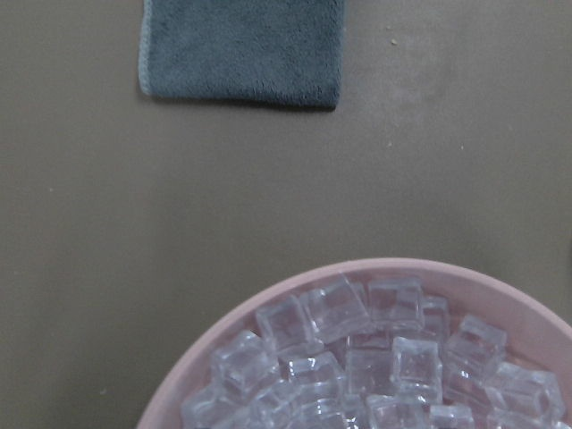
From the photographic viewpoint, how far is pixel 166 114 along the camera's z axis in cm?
25.9

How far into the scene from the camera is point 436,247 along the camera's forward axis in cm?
25.7

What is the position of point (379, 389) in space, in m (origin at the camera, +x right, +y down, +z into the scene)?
(0.044, 0.084, 0.198)

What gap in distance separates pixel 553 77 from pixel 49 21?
32.8 centimetres

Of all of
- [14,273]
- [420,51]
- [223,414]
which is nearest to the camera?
[223,414]

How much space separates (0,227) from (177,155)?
0.376ft

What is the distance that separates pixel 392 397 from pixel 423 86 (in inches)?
7.38

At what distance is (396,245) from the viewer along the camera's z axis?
0.840 ft

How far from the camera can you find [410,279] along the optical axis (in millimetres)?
176

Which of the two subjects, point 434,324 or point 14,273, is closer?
point 434,324

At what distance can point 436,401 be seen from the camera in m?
0.196

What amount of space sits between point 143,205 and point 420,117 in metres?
0.183

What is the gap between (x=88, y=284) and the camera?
0.248 metres

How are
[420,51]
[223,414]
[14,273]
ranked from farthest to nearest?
[420,51] > [14,273] > [223,414]

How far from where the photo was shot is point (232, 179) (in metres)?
0.257

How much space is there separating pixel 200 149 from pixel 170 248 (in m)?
0.063

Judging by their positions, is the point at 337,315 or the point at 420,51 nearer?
the point at 337,315

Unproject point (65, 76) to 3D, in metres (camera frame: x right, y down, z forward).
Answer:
(-0.139, -0.086, 0.259)

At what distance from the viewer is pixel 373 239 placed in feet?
0.840

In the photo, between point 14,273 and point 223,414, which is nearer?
point 223,414

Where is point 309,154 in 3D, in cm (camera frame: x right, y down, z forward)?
(1.4, -3.7, 26.0)

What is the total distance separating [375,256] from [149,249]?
0.454ft

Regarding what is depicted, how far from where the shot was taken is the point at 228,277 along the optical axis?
0.251 metres
